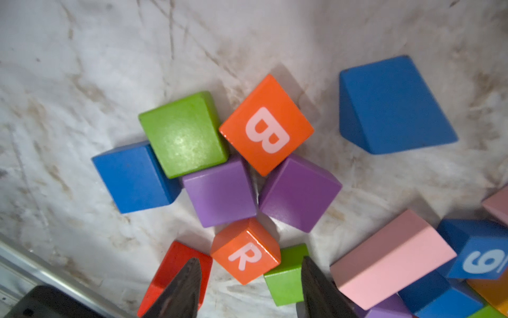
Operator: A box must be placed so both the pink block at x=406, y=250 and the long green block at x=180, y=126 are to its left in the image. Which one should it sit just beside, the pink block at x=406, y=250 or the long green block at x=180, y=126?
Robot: the pink block
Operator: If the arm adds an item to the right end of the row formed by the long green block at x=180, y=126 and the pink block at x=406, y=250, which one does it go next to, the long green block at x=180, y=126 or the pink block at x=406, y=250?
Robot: the pink block
